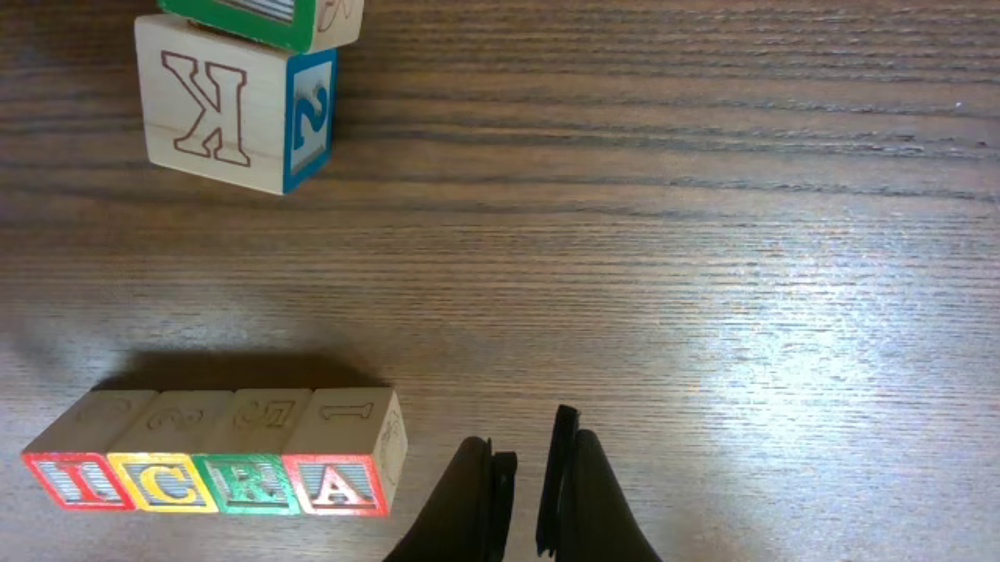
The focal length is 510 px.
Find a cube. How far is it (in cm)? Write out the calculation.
Pixel: (64, 458)
Endpoints: (89, 394), (89, 509)
Span in the image = 509 - 394 = 115 px
Physical span ≈ 4.0 cm
Depth = focal length × physical span / span in the image = 510 × 4.0 / 115 = 17.7 cm
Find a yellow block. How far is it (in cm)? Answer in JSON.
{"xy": [150, 470], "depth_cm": 16.6}
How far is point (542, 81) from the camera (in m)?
0.126
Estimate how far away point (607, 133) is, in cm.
13.1
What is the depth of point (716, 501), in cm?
19.8
